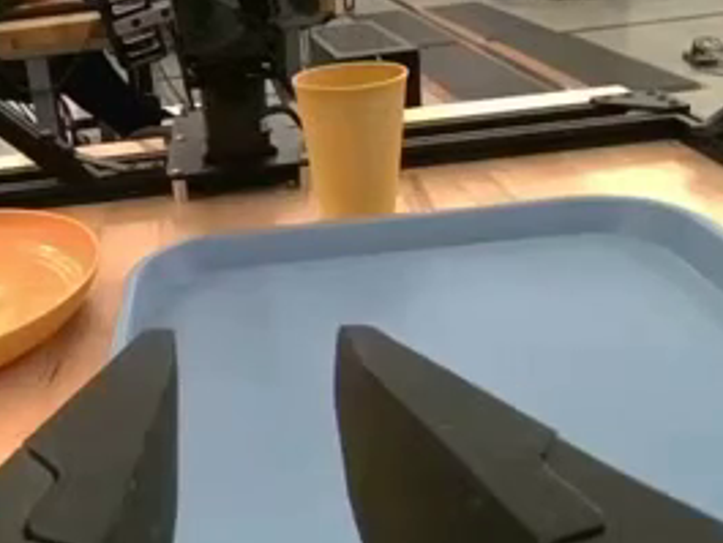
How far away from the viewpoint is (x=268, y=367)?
479mm

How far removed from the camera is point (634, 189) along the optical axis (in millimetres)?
701

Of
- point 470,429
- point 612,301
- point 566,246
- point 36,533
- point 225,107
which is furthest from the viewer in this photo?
point 225,107

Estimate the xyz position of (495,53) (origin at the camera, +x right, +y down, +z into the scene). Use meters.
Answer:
(0.601, -1.022, 4.279)

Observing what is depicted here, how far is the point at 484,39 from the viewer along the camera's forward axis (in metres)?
4.60

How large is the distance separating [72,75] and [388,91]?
184.3 cm

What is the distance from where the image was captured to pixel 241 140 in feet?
2.48

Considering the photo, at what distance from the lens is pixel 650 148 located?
787mm

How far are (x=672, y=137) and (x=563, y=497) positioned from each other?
2.577 ft

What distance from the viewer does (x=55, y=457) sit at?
68mm

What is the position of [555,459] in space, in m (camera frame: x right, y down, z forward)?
(0.015, 0.015, 0.078)

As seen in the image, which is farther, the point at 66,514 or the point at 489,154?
the point at 489,154

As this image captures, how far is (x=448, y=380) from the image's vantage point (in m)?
0.09

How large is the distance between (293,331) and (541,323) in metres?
0.14

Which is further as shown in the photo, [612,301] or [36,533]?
[612,301]

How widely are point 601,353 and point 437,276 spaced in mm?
120

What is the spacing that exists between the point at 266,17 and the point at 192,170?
0.21 m

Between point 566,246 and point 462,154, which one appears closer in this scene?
point 566,246

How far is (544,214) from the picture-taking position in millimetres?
626

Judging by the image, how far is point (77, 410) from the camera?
0.08 metres

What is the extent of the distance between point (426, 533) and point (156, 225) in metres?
0.63

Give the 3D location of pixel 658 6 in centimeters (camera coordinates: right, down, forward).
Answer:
(157.5, -144.4, 511.8)

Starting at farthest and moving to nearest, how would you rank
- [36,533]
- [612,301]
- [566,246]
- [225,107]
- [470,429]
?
[225,107]
[566,246]
[612,301]
[470,429]
[36,533]
